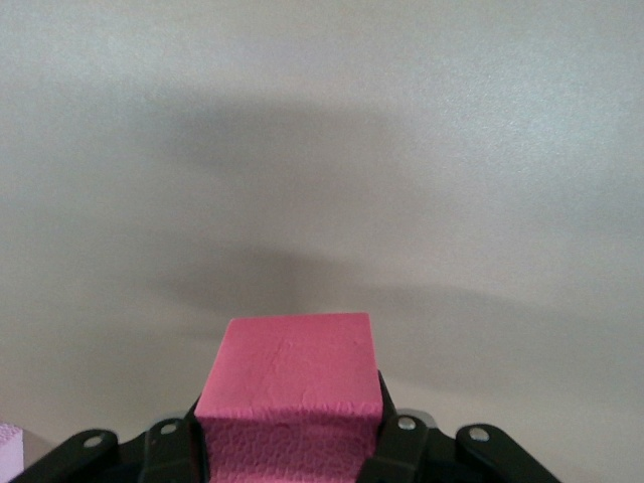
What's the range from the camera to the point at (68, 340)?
I'd say 29.1 cm.
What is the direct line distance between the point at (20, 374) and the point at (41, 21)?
My estimate is 26.1 cm.
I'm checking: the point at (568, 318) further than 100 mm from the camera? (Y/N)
Y.
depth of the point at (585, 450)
Close to 26.0 cm.
